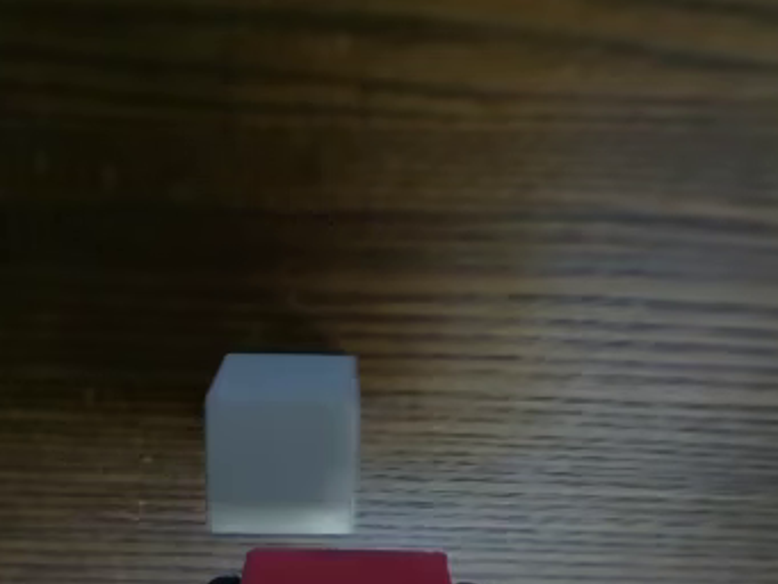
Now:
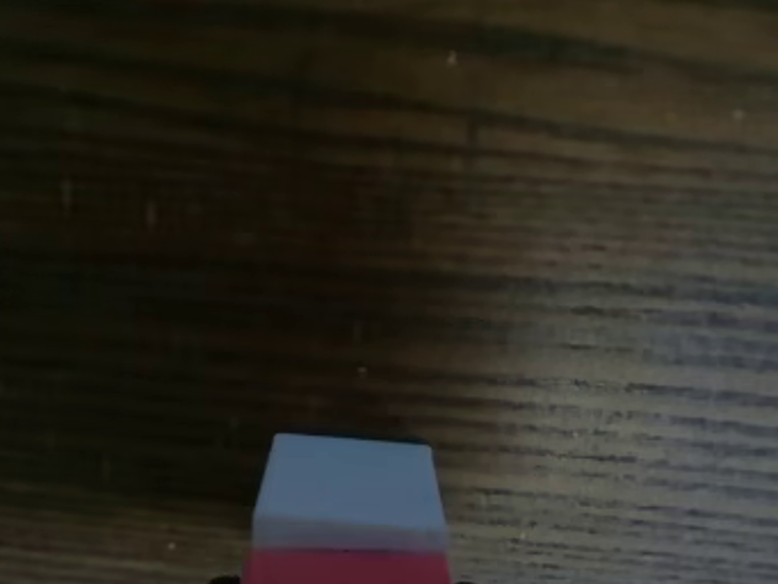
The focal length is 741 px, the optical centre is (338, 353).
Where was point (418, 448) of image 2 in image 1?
[345, 359]
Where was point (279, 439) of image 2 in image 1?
[227, 359]
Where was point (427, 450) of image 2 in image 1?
[352, 360]
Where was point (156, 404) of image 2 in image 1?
[126, 336]
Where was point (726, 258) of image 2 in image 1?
[573, 186]
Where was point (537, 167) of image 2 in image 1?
[416, 122]
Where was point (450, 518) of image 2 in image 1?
[375, 418]
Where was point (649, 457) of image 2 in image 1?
[530, 354]
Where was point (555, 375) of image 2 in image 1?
[448, 290]
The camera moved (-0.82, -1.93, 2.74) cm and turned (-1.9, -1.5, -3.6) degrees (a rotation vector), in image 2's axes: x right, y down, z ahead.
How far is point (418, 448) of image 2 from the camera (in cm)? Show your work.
Match in image 1: (345, 359)
Lens distortion: small
With the camera's turn undone = (345, 359) rotated by (1.9, 1.5, 3.6) degrees = (365, 335)
Disparity in y = 335 − 448 = -113 px
Pixels from centre = 335 − 353 = -18 px
Depth = (focal length × move down − pixels from centre × move ahead) ÷ disparity = (741 × (-1.93) − (-18) × 2.74) ÷ (-113) = (-1430.13 − (-49.32)) ÷ (-113) = -1380.81 ÷ (-113) = 12.2 cm
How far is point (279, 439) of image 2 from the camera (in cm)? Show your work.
Match in image 1: (227, 359)
Lens distortion: small
With the camera's turn undone = (227, 359) rotated by (1.9, 1.5, 3.6) degrees = (247, 328)
Disparity in y = 328 − 439 = -111 px
Pixels from centre = 328 − 353 = -25 px
Depth = (focal length × move down − pixels from centre × move ahead) ÷ disparity = (741 × (-1.93) − (-25) × 2.74) ÷ (-111) = (-1430.13 − (-68.5)) ÷ (-111) = -1361.63 ÷ (-111) = 12.3 cm
